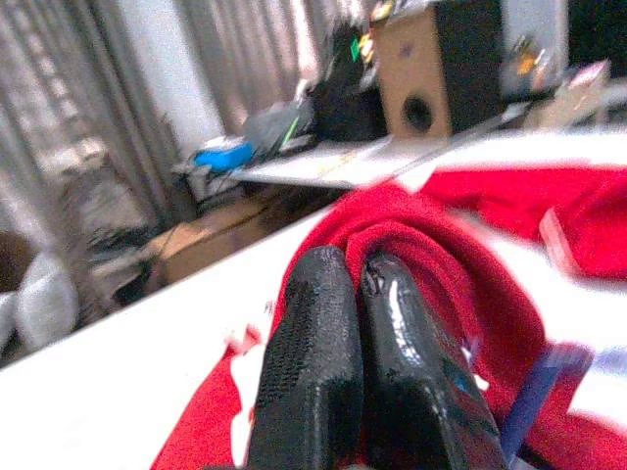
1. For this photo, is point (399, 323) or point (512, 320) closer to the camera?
point (399, 323)
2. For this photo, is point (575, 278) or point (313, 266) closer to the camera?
point (313, 266)
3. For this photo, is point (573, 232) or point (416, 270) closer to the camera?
point (416, 270)
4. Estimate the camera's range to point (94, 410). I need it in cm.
39.9
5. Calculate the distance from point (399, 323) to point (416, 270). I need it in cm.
3.6
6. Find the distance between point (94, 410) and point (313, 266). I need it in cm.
42.8
